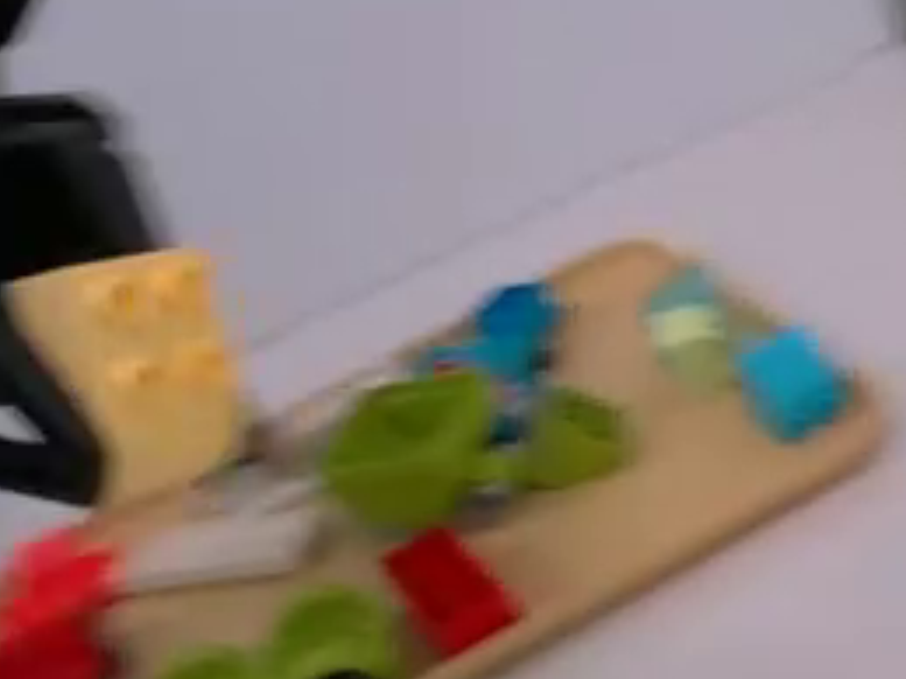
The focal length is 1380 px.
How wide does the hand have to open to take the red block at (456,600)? 3.1 centimeters
